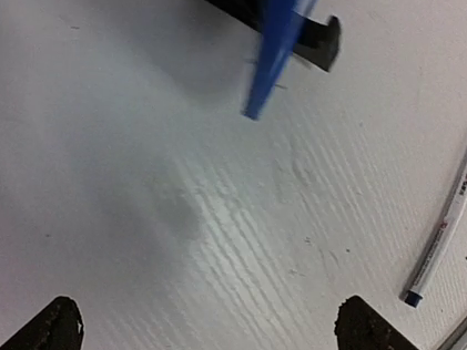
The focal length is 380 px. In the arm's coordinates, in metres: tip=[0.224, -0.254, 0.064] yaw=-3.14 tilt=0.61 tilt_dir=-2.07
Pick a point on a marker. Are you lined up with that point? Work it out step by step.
Marker: at (447, 226)
Where the gripper would land if it went straight down: (165, 257)
Error right in the picture ≈ 0.177 m
Error up in the picture ≈ -0.004 m
Picture right, in the arm's axes = (cos(yaw), sin(yaw)) = (cos(-3.14), sin(-3.14)) = (-1.000, -0.002)
Picture up, in the arm's axes = (-sin(yaw), cos(yaw)) = (0.002, -1.000)
Move = error right × picture right + error up × picture up = 0.177 × (-1.000, -0.002) + (-0.004) × (0.002, -1.000) = (-0.177, 0.004) m
Goal = tip + move = (0.224, -0.254) + (-0.177, 0.004) = (0.047, -0.250) m
Distance to move = √((-0.177)² + 0.004²) = 0.177 m
Lined up (within 0.02 m)? 0.177 ≥ 0.02, so no
